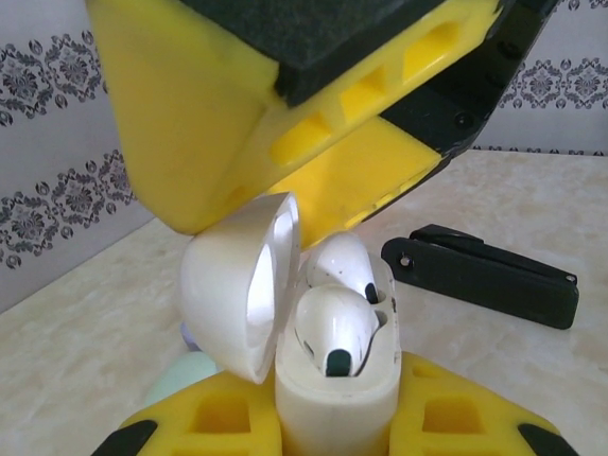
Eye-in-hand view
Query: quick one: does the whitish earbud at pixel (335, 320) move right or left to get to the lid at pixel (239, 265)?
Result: left
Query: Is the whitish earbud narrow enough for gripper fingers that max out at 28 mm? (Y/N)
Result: Y
